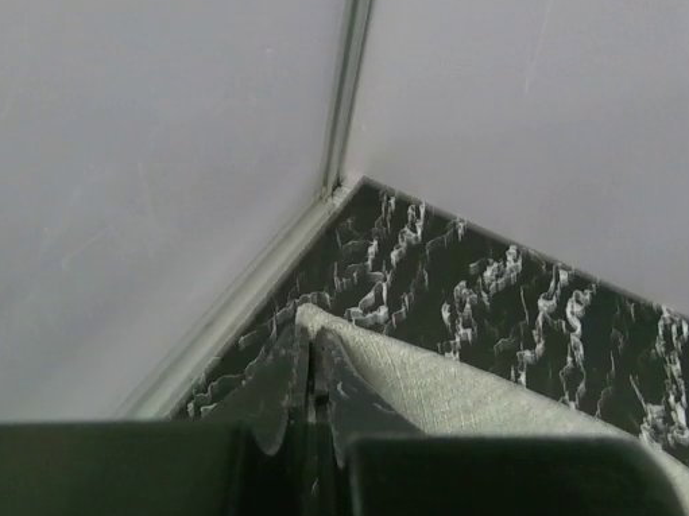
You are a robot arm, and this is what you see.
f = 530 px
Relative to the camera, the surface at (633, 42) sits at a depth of 59 centimetres.
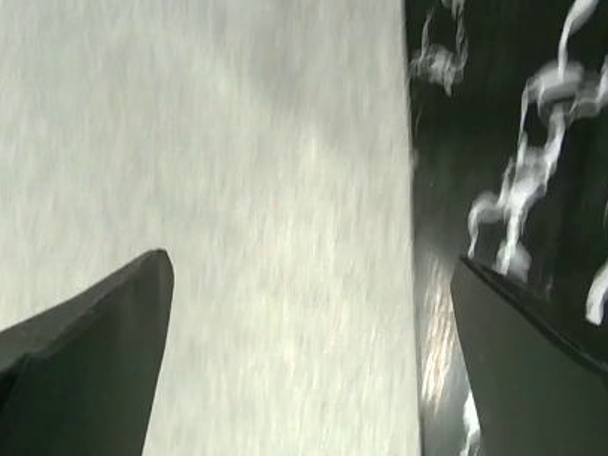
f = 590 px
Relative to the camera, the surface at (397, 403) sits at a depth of 27 centimetres.
